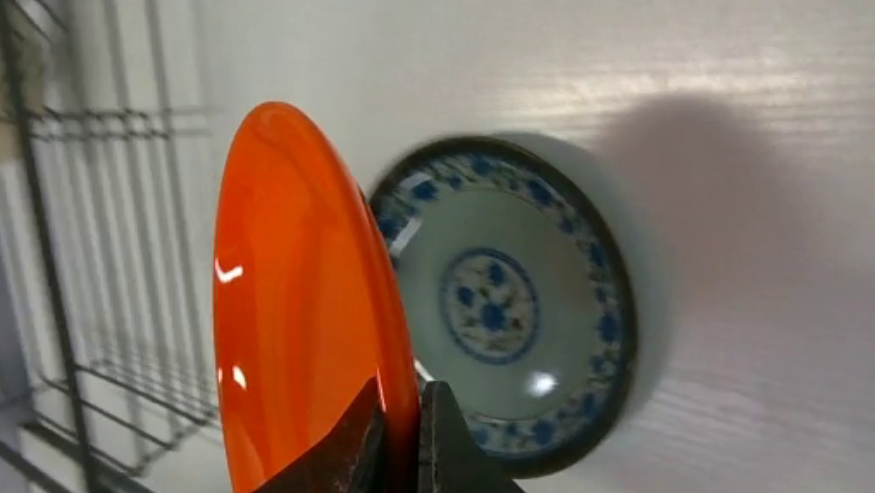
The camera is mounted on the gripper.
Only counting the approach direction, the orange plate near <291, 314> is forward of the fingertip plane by 5.0 cm.
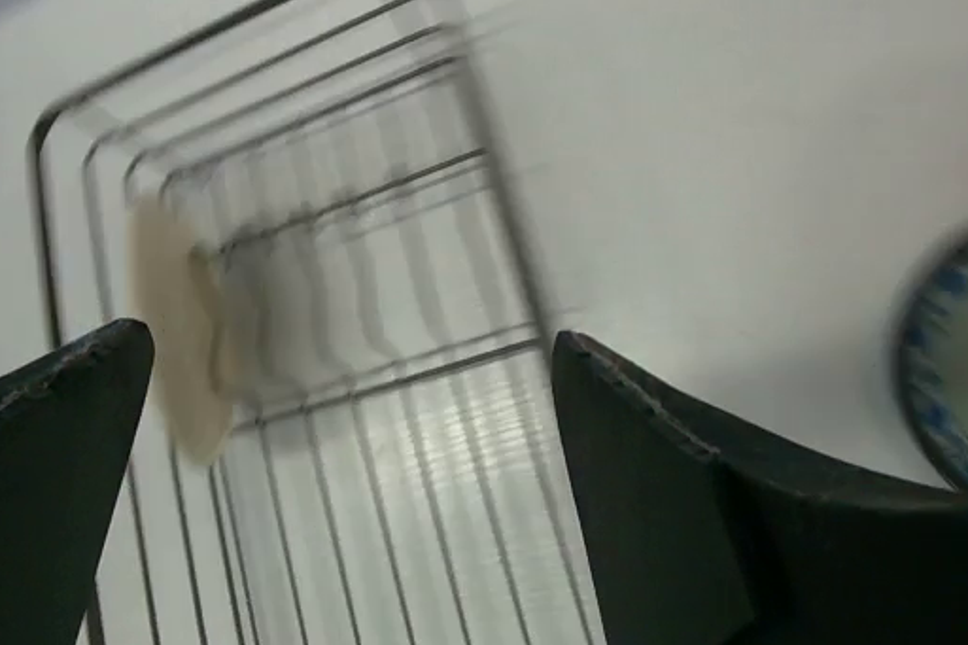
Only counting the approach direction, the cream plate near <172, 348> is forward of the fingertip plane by 11.6 cm.
